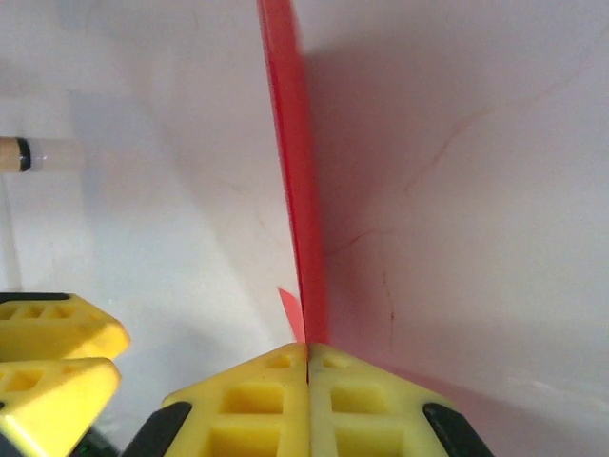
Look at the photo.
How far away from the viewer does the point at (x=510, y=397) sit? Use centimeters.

12.5 cm

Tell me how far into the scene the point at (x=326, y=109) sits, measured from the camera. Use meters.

0.159 m

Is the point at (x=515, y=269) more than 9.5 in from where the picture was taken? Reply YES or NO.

NO

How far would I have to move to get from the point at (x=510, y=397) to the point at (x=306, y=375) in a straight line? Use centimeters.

9.1 cm

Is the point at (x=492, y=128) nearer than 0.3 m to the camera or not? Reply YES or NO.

YES

